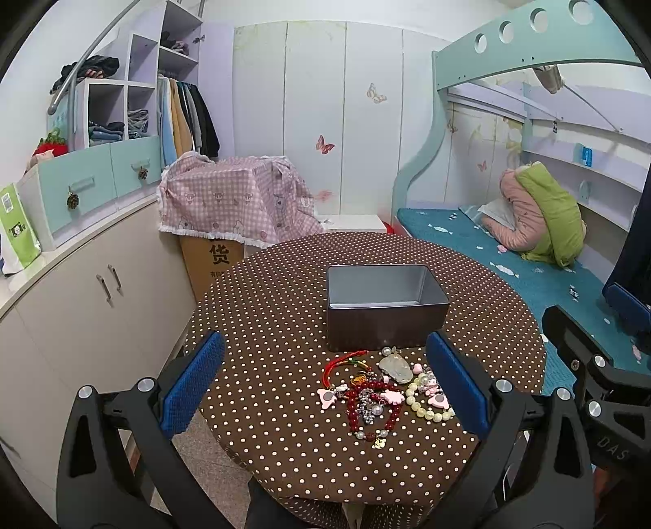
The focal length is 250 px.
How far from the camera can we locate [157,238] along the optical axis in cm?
92.9

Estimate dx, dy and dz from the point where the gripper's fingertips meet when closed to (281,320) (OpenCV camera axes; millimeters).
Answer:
(-62, 46, 209)

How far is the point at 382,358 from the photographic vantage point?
277 mm

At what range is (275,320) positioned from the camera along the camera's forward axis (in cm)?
33.9

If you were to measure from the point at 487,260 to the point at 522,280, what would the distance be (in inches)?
8.56

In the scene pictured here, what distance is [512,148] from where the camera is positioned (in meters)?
1.431

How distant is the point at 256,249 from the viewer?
1037mm

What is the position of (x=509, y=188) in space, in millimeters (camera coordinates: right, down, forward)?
(1115, -448, 1169)

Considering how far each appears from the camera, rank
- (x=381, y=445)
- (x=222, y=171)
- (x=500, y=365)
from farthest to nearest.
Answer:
1. (x=222, y=171)
2. (x=500, y=365)
3. (x=381, y=445)

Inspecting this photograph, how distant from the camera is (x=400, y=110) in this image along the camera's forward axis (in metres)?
1.403

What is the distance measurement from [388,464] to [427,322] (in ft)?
0.541

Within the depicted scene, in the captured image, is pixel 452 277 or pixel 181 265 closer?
pixel 452 277

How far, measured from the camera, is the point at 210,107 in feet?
4.248

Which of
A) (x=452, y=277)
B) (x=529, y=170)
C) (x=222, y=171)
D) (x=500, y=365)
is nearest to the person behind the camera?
(x=500, y=365)

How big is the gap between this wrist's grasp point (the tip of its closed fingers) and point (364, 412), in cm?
14.2

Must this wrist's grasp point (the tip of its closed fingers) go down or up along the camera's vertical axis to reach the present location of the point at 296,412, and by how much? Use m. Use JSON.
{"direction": "down", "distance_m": 0.113}

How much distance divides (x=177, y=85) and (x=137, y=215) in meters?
0.802

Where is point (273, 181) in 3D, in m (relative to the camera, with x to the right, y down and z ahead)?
(-0.280, -0.434, 1.272)

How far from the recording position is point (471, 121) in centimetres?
138.1

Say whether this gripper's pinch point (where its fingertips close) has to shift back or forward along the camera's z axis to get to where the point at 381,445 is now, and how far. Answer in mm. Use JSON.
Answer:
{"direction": "forward", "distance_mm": 47}

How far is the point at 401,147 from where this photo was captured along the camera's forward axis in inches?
60.21

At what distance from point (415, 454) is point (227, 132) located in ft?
5.837

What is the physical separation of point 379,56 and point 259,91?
838 millimetres

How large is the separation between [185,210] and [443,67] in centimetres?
171.5

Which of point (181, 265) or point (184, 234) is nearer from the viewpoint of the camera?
point (184, 234)

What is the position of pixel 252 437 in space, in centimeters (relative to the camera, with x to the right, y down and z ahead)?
(-6.8, 16.3, 18.3)

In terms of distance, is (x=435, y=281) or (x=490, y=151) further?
(x=490, y=151)
